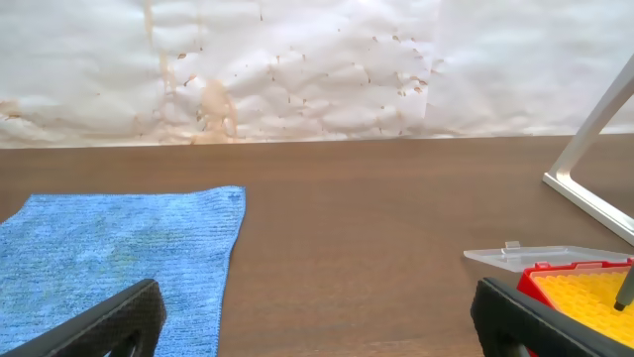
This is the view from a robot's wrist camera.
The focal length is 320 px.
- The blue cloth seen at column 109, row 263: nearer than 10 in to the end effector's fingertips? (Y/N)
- N
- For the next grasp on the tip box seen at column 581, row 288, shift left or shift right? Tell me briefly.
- From what I can see, right.
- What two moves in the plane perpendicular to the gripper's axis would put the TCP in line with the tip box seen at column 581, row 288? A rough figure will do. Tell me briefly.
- Move 8 in right and 4 in down.
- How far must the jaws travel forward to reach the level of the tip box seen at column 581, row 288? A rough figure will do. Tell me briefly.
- The tip box seen at column 581, row 288: 5 in.
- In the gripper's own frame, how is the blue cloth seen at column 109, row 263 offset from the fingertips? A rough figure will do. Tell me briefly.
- It's 9 in left, 6 in down and 7 in forward.
